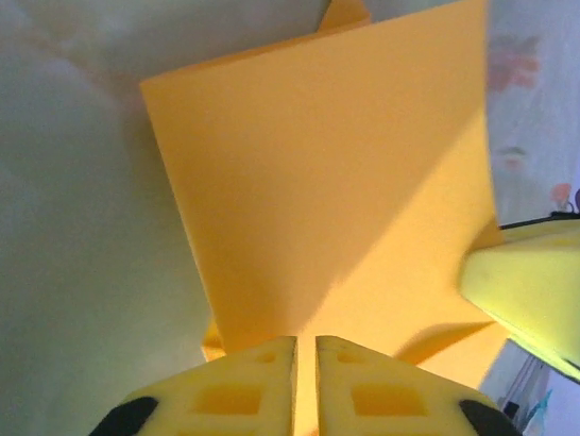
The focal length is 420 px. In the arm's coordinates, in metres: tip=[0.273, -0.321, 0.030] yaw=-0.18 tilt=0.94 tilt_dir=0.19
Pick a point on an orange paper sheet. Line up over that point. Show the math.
Orange paper sheet: at (326, 154)
Going straight down, the gripper lands at: (304, 329)
Error right in the image ≈ 0.006 m
Error up in the image ≈ 0.040 m
Image right, in the arm's axes = (cos(yaw), sin(yaw)) = (cos(-0.18), sin(-0.18)) = (0.984, -0.179)
Image up, in the arm's axes = (-sin(yaw), cos(yaw)) = (0.179, 0.984)
Move = error right × image right + error up × image up = 0.006 × (0.984, -0.179) + 0.040 × (0.179, 0.984) = (0.013, 0.038) m
Goal = tip + move = (0.273, -0.321) + (0.013, 0.038) = (0.286, -0.283) m
Distance to move = √(0.013² + 0.038²) = 0.040 m
Lined up to begin with (within 0.02 m)? 0.040 ≥ 0.02, so no
